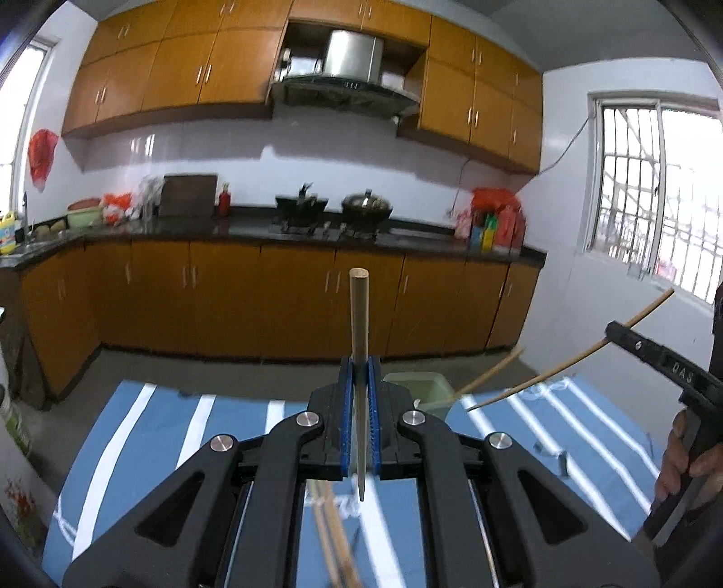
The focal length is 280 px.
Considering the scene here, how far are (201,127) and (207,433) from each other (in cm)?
191.5

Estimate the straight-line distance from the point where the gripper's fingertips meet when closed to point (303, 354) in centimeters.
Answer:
151.6

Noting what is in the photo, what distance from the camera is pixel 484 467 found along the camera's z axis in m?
0.061

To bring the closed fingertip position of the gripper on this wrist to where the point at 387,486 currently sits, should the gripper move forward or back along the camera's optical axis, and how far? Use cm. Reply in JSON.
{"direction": "forward", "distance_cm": 20.5}

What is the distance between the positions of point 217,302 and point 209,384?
17.45 inches

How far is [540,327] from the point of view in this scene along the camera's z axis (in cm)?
180.0

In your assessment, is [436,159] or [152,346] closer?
[152,346]

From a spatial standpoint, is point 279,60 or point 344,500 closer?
point 344,500

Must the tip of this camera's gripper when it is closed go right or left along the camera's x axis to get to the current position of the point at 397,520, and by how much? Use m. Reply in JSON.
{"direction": "right", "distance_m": 0.050}

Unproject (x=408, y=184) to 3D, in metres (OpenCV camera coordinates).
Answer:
(0.353, -0.806, 1.931)

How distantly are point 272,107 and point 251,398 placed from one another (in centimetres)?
173.9

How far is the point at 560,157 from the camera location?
1.523 meters

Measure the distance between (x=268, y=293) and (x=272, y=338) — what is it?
27.1 centimetres

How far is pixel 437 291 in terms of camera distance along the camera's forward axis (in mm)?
1641

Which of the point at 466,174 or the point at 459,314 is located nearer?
the point at 459,314

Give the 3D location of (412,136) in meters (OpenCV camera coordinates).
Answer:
(0.360, -1.089, 1.701)

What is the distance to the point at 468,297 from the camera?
67.58 inches

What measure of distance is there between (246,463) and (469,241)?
2239mm

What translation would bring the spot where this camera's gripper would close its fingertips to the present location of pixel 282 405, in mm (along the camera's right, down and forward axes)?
(-142, 167, 334)

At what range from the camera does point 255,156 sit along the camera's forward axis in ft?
5.278

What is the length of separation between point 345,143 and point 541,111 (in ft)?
5.465

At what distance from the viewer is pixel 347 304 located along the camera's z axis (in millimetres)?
1524

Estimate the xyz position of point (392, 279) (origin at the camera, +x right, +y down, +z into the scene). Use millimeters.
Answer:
(174, -77, 1537)

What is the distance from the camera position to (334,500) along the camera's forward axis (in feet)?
0.984

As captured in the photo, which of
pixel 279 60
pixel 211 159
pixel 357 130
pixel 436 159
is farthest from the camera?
pixel 436 159

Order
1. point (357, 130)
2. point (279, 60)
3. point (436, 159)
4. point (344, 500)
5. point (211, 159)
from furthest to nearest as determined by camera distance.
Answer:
point (436, 159) > point (357, 130) > point (211, 159) > point (279, 60) > point (344, 500)

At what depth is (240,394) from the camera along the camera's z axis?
127.9 cm
